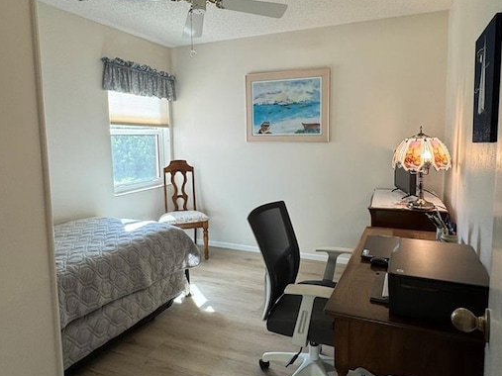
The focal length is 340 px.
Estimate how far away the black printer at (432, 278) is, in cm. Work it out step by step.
Endpoints: (388, 283), (489, 283)
Physical span ~ 35.0 cm
Span in the image = 489 - 388 = 101 px
Distance = focal length * physical span / span in the image = 340 * 35.0 / 101 = 117.8 cm
